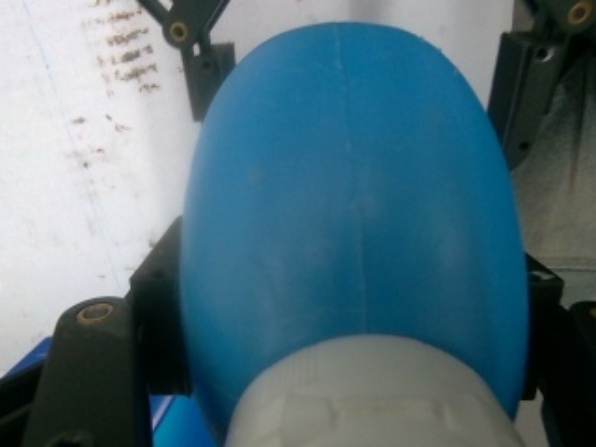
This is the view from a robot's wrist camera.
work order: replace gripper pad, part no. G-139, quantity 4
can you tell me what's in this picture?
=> a rounded blue plastic bottle with a white top sits between the black jointed fingers of a gripper, over a white surface with some grey material off to the right.
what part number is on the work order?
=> the part number is G-139.
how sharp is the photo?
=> a bit soft and grainy
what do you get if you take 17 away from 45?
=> you get 28.
Which is farther from the spot the photo was taken from, the spot at 64,120 or the bottle at 349,215? Return JSON.
=> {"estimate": "spot at 64,120"}
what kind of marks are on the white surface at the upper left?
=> there are rows of short, smudgy brown marks on it.
